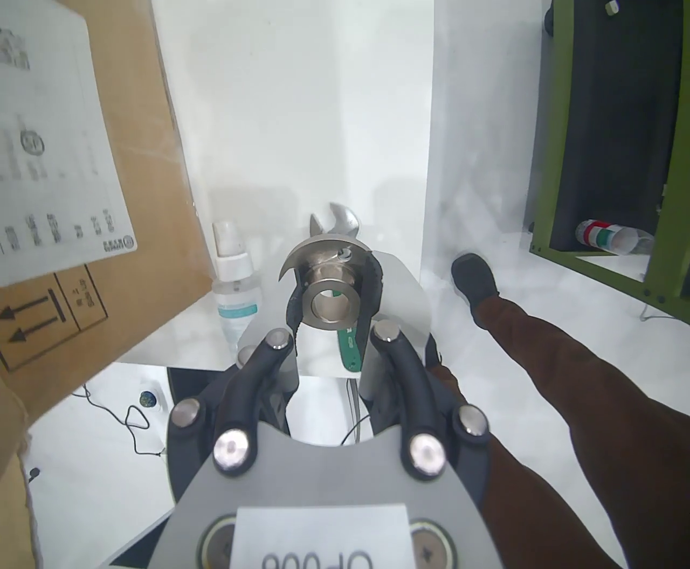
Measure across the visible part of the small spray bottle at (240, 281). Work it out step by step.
Actual size ≈ 3.6 cm
Edge pixels: (211, 289), (258, 277)
Apparent size = √((258 − 211)² + (289 − 277)²) = 49 px
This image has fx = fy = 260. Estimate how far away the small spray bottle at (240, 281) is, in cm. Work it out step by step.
Distance from the camera = focal length × actual size ÷ apparent size = 260 × 3.6 ÷ 49 = 19.1 cm
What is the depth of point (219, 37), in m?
0.171
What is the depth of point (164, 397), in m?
0.641
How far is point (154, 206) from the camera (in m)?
0.168
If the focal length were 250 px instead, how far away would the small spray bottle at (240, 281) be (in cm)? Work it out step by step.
Distance from the camera = focal length × actual size ÷ apparent size = 250 × 3.6 ÷ 49 = 18.4 cm
